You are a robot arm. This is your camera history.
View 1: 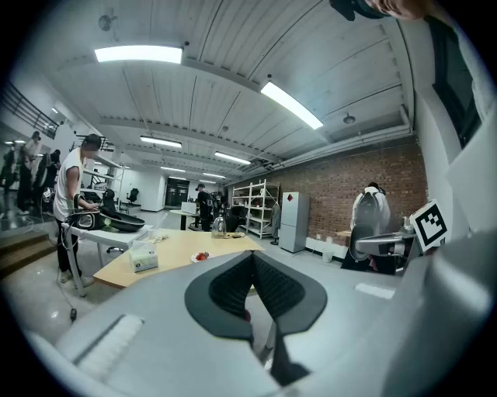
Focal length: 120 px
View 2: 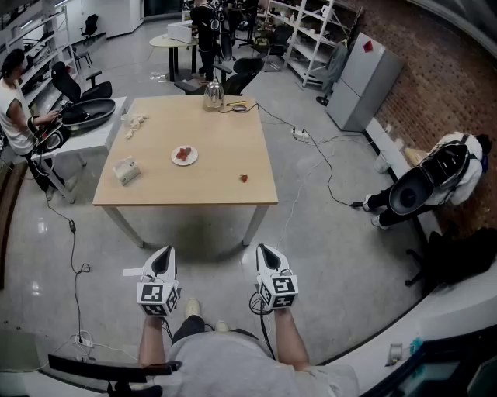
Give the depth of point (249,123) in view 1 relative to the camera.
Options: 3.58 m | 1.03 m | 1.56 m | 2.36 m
2.36 m
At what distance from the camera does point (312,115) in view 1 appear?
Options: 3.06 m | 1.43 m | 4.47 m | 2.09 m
1.43 m
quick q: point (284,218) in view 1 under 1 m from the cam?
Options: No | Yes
No
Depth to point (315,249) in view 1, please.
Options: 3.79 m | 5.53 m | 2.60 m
2.60 m
